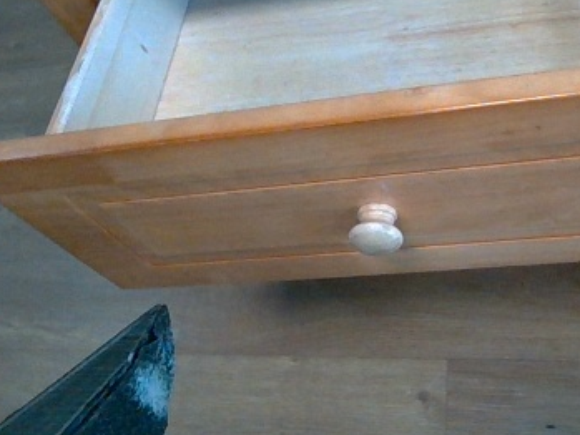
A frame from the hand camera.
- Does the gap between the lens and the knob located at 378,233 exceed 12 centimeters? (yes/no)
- yes
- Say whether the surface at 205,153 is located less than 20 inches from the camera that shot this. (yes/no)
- yes
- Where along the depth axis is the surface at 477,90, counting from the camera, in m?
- approx. 0.240 meters
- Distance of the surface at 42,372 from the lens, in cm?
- approx. 77.6 centimeters
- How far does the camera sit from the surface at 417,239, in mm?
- approx. 333 millimeters
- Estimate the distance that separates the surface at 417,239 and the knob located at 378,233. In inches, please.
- approx. 1.7 inches
